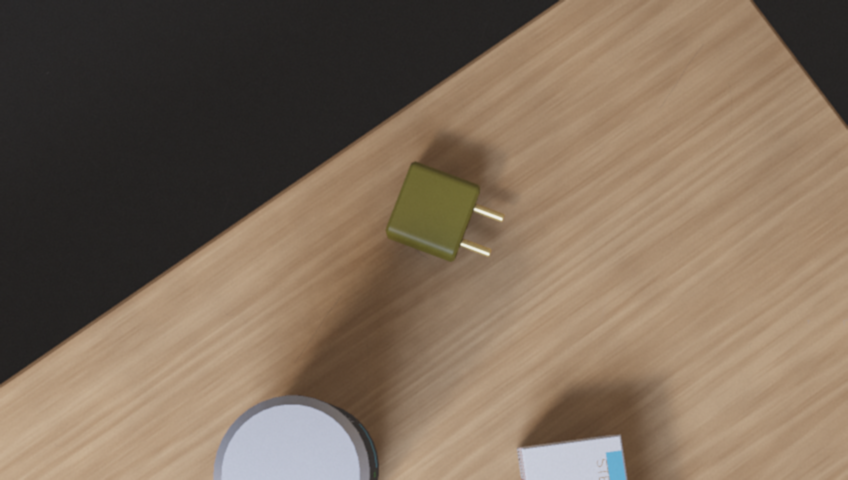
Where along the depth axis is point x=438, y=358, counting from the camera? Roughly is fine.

Depth: 75 cm.

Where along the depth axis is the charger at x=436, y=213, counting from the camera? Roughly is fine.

Depth: 73 cm.

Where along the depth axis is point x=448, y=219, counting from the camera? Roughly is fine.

Depth: 73 cm.

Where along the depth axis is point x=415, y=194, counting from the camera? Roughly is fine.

Depth: 73 cm.

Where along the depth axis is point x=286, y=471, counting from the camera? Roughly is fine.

Depth: 62 cm.

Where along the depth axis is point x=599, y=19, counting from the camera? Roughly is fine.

Depth: 77 cm.

